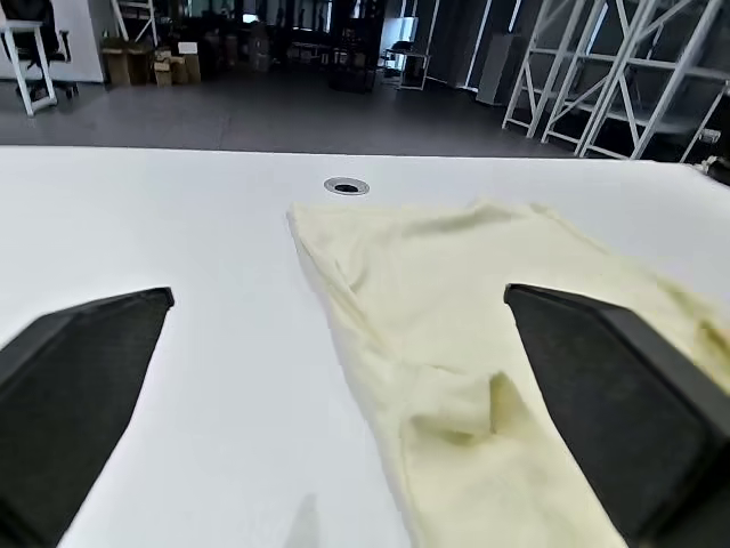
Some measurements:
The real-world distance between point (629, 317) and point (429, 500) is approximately 15.1 cm.
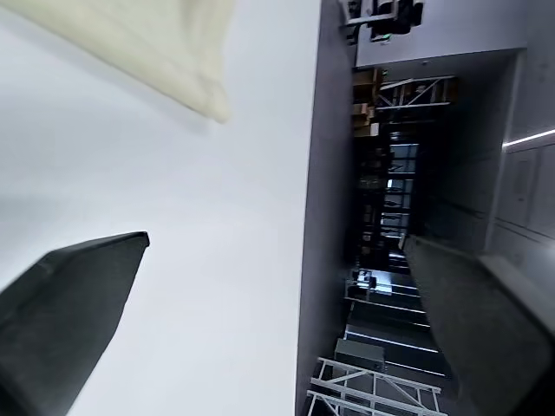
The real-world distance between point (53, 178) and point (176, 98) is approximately 9.8 cm.
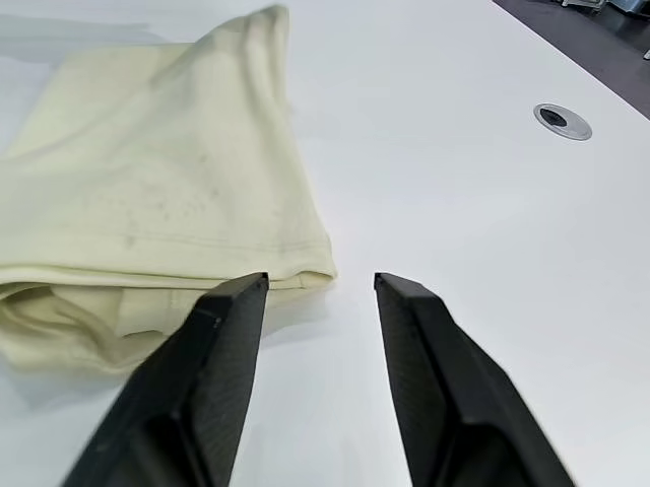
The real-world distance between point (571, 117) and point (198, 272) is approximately 40.3 cm.
